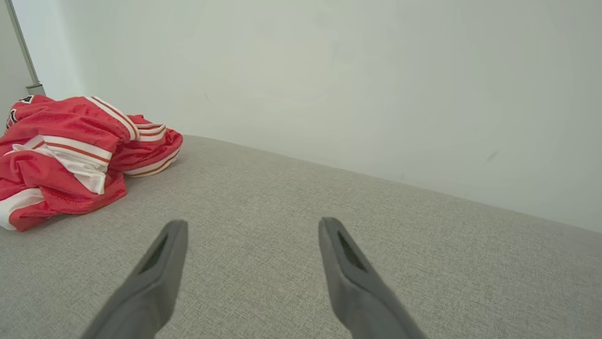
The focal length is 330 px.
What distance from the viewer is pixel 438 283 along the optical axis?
249mm

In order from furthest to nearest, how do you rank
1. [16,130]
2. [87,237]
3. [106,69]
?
[106,69] > [16,130] > [87,237]

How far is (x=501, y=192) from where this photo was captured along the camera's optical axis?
548 millimetres

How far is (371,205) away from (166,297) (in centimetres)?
29.4

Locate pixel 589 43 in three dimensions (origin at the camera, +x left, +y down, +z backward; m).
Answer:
(-0.352, -0.151, -0.449)

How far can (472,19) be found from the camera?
50.1 centimetres

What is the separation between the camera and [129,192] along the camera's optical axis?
15.02 inches

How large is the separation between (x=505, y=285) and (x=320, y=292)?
139 millimetres

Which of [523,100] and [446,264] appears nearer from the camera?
[446,264]

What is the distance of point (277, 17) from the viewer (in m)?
0.641

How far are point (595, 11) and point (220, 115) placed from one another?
2.128ft

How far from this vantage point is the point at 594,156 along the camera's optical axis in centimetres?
47.8

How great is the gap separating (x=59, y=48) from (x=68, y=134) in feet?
3.048

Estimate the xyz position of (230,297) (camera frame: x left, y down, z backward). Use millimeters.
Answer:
(52, 96, -232)

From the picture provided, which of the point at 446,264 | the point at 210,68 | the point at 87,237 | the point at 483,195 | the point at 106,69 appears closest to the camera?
the point at 446,264

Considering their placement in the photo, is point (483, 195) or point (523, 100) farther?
point (483, 195)

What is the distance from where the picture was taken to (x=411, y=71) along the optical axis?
1.836 feet

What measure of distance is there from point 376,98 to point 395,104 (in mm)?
35

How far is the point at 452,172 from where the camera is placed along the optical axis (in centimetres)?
57.5

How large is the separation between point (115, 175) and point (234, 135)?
0.413m

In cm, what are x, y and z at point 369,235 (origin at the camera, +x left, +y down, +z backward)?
(-6.2, 6.0, -30.1)

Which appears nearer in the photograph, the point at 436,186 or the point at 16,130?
the point at 16,130

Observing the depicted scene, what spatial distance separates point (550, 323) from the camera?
0.714 ft
